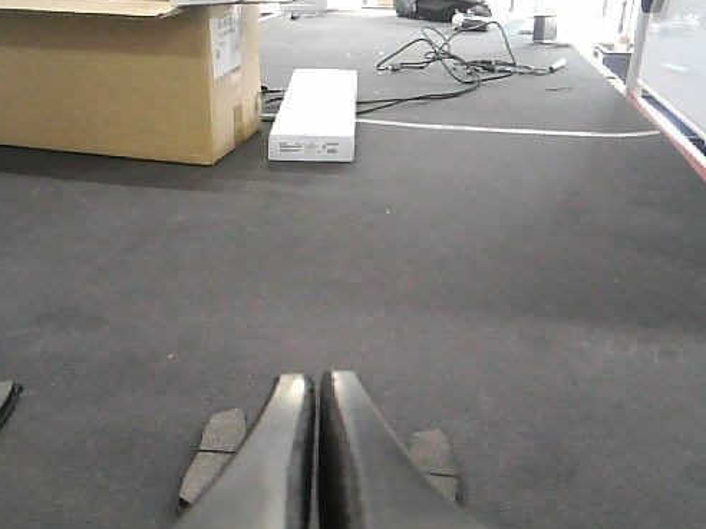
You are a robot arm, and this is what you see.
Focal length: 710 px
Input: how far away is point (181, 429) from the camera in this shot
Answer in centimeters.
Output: 54 centimetres
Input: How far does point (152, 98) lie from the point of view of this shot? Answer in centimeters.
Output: 109 centimetres
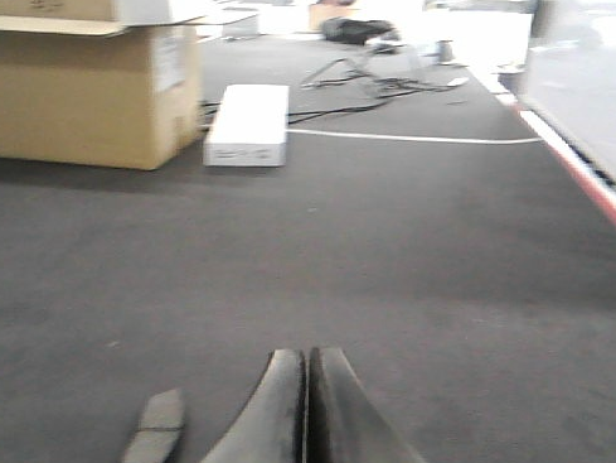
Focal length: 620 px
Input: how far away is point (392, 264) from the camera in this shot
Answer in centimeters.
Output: 79 centimetres
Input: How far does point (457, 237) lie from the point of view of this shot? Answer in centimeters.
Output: 88 centimetres
